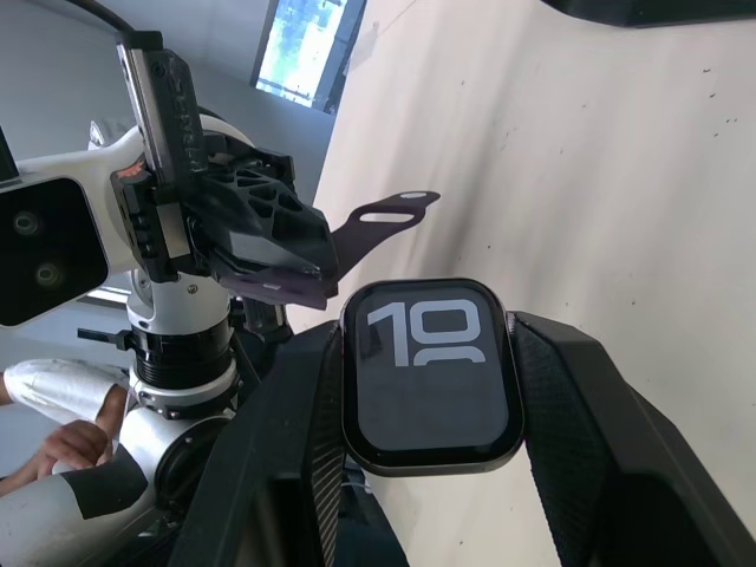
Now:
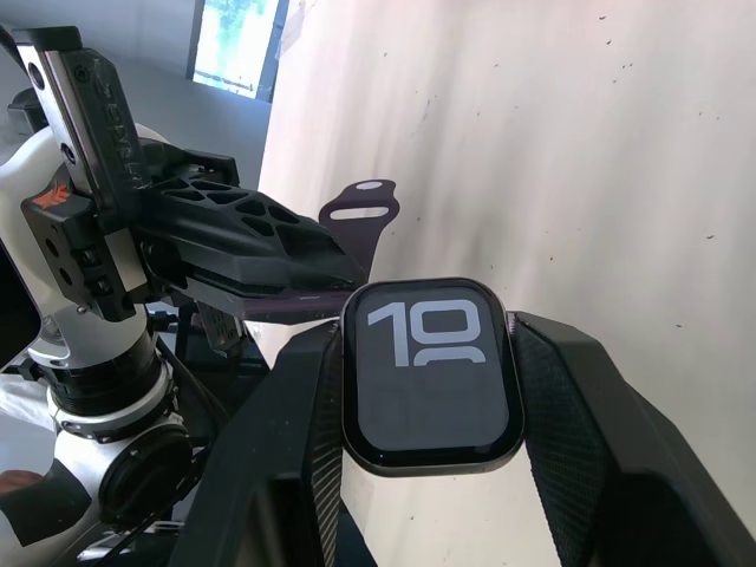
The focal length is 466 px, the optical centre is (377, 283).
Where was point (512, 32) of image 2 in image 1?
[602, 73]
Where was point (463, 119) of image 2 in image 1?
[543, 154]
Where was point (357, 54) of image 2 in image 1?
[430, 78]
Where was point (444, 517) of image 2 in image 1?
[496, 546]
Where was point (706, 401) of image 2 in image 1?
out of view
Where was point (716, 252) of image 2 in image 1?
out of view
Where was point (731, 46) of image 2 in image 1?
out of view
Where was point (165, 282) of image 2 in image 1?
moved
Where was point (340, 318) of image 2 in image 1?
on the gripper
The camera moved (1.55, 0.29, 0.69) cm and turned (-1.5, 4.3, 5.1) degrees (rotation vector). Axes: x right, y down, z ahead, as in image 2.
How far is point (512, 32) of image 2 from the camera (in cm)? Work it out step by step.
In image 1: (602, 73)
Lens distortion: small
Without the rotation = (602, 73) rotated by (1.5, -4.3, -5.1) degrees = (543, 48)
Shift in x = 543 - 512 = 31 px
Pixels from centre = 543 - 377 = 166 px
Depth = (focal length * move right - pixels from centre * move ahead) / shift = (466 * 1.55 - 166 * 0.69) / 31 = (722.3 - 114.54) / 31 = 607.76 / 31 = 19.6 cm
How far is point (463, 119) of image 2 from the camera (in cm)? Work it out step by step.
In image 1: (543, 154)
Lens distortion: small
Without the rotation = (543, 154) rotated by (1.5, -4.3, -5.1) degrees = (493, 131)
Shift in x = 493 - 463 = 30 px
Pixels from centre = 493 - 377 = 116 px
Depth = (focal length * move right - pixels from centre * move ahead) / shift = (466 * 1.55 - 116 * 0.69) / 30 = (722.3 - 80.04) / 30 = 642.26 / 30 = 21.4 cm
